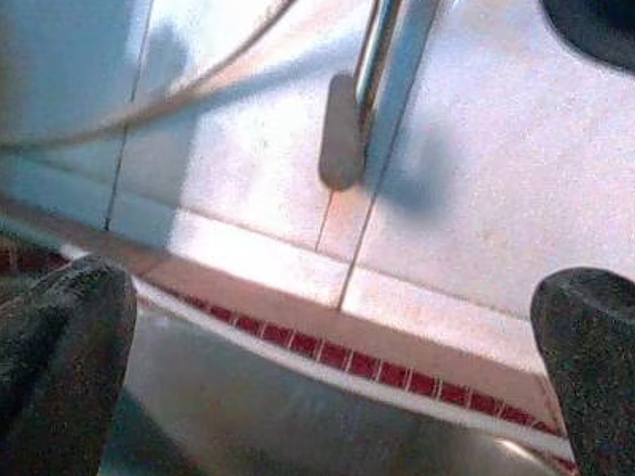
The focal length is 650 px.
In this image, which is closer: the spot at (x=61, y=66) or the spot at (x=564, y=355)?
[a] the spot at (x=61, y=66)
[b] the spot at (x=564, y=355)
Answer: b
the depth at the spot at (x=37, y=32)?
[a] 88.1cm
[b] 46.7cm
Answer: b
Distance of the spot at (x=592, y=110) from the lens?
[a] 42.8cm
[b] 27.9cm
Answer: a
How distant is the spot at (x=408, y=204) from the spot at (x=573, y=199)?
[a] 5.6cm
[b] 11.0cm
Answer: b
